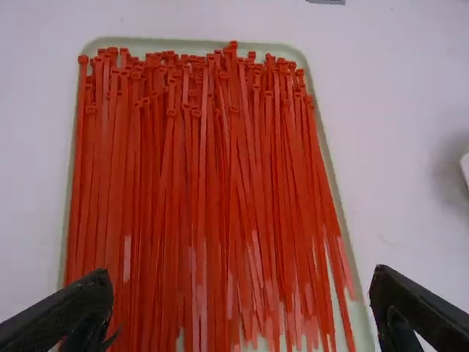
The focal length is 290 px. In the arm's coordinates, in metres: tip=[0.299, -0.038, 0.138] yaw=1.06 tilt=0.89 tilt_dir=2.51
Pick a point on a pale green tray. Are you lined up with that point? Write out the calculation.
Pale green tray: pixel (146, 42)
Where the gripper would land if it went straight down: (214, 298)
Offset right in the picture ~ -0.088 m
Offset up in the picture ~ 0.274 m
Picture right, in the arm's axes = (cos(yaw), sin(yaw)) = (cos(1.06), sin(1.06)) = (0.489, 0.872)
Picture up, in the arm's axes = (-sin(yaw), cos(yaw)) = (-0.872, 0.489)
Move = offset right * picture right + offset up * picture up = -0.088 * (0.489, 0.872) + 0.274 * (-0.872, 0.489) = (-0.282, 0.057) m
Target = tip + move = (0.299, -0.038) + (-0.282, 0.057) = (0.017, 0.019) m
Length of the move = sqrt((-0.282)**2 + 0.057**2) = 0.288 m
Lined up (within 0.02 m)? 0.288 >= 0.02, so no
